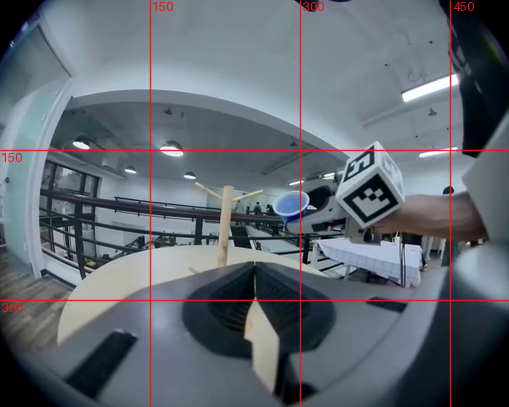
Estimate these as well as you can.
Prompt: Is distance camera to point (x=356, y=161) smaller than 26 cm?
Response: Yep

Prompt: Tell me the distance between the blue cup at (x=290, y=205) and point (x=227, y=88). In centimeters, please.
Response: About 159.1 cm

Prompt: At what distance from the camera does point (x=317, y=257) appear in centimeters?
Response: About 124.5 cm

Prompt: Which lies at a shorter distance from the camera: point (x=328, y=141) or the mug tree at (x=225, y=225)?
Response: The mug tree at (x=225, y=225)

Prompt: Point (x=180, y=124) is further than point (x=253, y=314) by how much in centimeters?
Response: About 253.8 cm

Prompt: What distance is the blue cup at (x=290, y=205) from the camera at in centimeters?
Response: About 27.2 cm

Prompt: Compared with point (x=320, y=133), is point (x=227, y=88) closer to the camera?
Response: Yep

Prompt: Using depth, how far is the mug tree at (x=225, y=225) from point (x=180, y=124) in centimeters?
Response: About 392.2 cm

